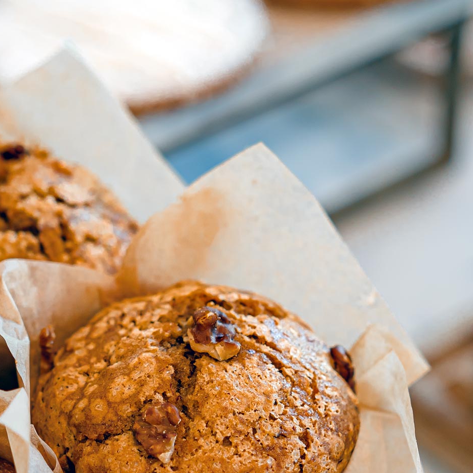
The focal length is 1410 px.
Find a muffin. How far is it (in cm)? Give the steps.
Location: (197, 410)
Edge pixels: (36, 407), (355, 416)
Apparent size = sqrt((355 - 36)^2 + (416 - 407)^2) = 319 px
Real size: about 8.0 cm
Distance from the camera = focal length * real size / apparent size = 1410 * 8.0 / 319 = 35.4 cm
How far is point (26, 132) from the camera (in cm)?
44.9
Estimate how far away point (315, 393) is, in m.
0.360
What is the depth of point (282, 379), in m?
0.357
